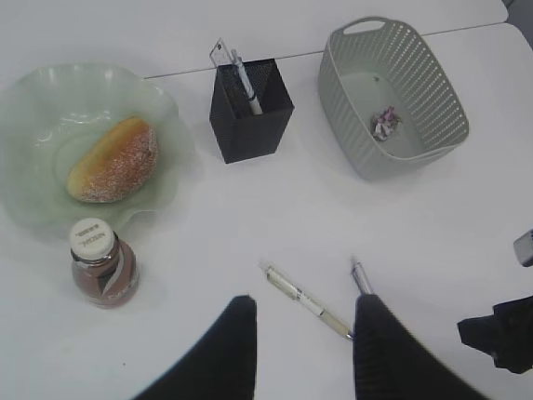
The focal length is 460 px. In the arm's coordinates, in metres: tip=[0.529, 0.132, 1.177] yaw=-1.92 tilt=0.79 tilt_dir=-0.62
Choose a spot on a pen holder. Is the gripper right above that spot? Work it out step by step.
Pen holder: pixel (246, 135)
Spot straight below the gripper: (199, 379)
Offset right in the picture ≈ 0.026 m
Offset up in the picture ≈ 0.269 m
Picture right, in the arm's axes = (cos(yaw), sin(yaw)) = (cos(-1.92), sin(-1.92)) = (-0.342, -0.940)
Picture up, in the arm's axes = (-sin(yaw), cos(yaw)) = (0.940, -0.342)
Move = offset right × picture right + offset up × picture up = 0.026 × (-0.342, -0.940) + 0.269 × (0.940, -0.342) = (0.244, -0.116) m
Goal = tip + move = (0.529, 0.132) + (0.244, -0.116) = (0.773, 0.016) m
Distance to move = √(0.244² + (-0.116)²) = 0.270 m
Lined up (within 0.02 m)? 0.270 ≥ 0.02, so no
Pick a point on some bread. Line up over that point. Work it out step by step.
Bread: pixel (121, 162)
Spot straight below the gripper: (199, 379)
Offset right in the picture ≈ -0.107 m
Offset up in the picture ≈ 0.218 m
Picture right, in the arm's axes = (cos(yaw), sin(yaw)) = (cos(-1.92), sin(-1.92)) = (-0.342, -0.940)
Picture up, in the arm's axes = (-sin(yaw), cos(yaw)) = (0.940, -0.342)
Move = offset right × picture right + offset up × picture up = -0.107 × (-0.342, -0.940) + 0.218 × (0.940, -0.342) = (0.242, 0.026) m
Goal = tip + move = (0.529, 0.132) + (0.242, 0.026) = (0.771, 0.158) m
Distance to move = √(0.242² + 0.026²) = 0.243 m
Already lined up (within 0.02 m)? 0.243 ≥ 0.02, so no
